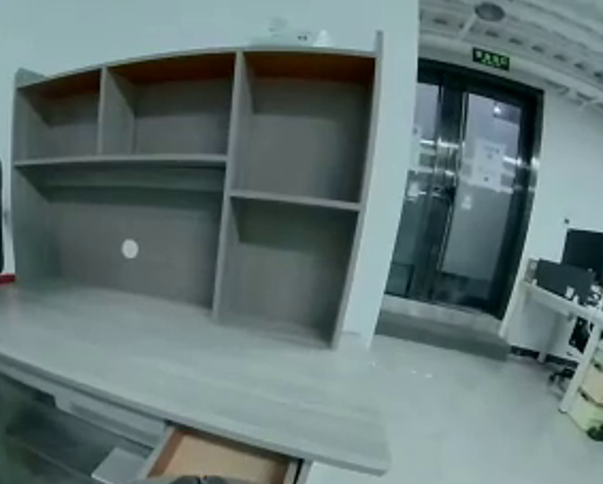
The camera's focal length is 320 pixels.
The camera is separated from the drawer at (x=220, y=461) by 39.7 centimeters.
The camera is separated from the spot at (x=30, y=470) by 63.8 centimeters.
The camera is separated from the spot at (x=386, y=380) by 209.8 centimeters.
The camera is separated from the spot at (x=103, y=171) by 75.3 centimeters.
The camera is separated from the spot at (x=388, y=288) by 345.6 centimeters.
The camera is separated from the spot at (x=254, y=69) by 67.5 centimeters.
